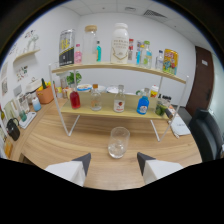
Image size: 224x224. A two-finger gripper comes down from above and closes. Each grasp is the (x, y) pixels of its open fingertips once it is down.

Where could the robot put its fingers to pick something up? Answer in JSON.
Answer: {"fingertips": [[107, 137], [131, 141]]}

